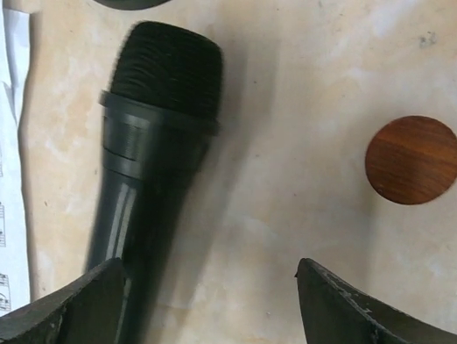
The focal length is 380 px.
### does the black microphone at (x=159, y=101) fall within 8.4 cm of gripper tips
yes

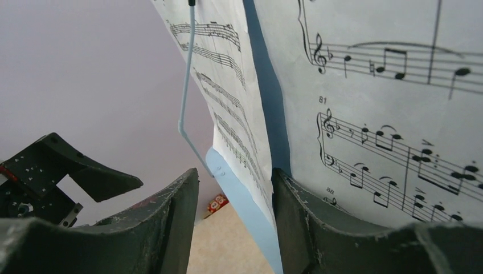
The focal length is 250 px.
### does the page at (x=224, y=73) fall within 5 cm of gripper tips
no

